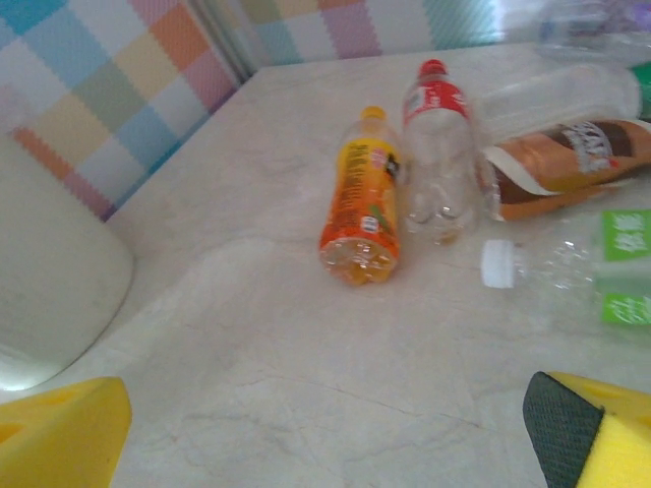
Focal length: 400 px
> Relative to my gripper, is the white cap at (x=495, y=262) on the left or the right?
right
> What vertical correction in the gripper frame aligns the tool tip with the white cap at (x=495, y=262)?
down 51 millimetres
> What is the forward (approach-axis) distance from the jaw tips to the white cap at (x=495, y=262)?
159 millimetres
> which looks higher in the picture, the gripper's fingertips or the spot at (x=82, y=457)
the gripper's fingertips
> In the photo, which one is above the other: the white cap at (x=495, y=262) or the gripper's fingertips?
the white cap at (x=495, y=262)
